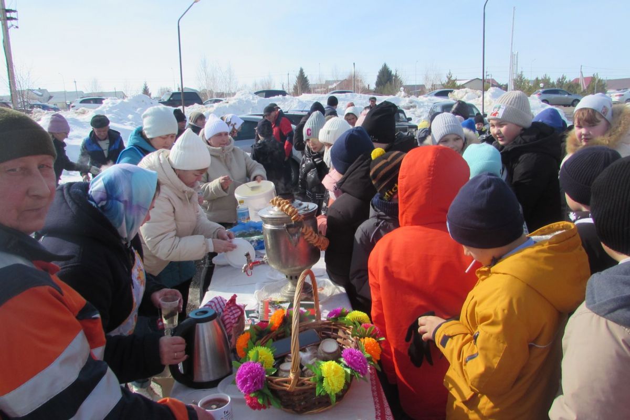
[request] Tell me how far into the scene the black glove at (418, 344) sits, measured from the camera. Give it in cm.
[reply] 150 cm
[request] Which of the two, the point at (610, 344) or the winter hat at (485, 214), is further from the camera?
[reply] The winter hat at (485, 214)
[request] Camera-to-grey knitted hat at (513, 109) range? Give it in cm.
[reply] 263 cm
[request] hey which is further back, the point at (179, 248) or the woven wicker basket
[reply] The point at (179, 248)
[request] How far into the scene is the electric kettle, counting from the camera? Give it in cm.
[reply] 139 cm
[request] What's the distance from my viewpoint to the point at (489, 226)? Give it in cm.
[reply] 127 cm
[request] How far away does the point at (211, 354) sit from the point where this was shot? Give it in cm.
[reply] 140 cm
